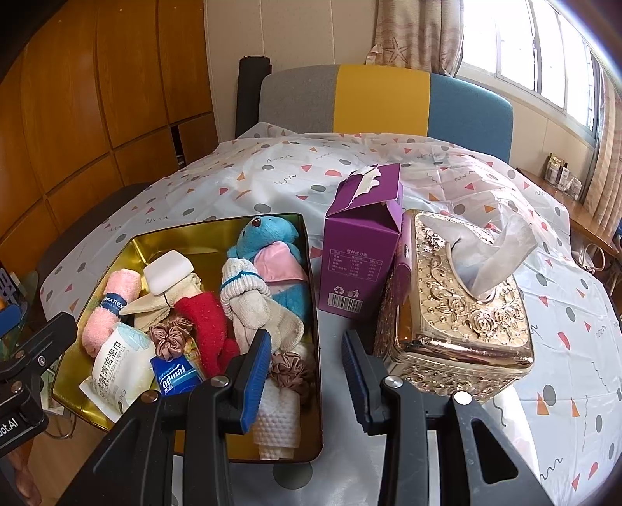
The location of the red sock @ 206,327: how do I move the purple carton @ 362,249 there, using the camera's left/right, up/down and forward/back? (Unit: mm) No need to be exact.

left: 132 millimetres, down: 66 millimetres, forward: 5 millimetres

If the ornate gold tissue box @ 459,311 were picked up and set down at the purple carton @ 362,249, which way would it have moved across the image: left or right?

left

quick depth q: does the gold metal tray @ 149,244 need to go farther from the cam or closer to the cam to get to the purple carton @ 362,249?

closer

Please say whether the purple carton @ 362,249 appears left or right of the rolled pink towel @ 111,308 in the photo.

right

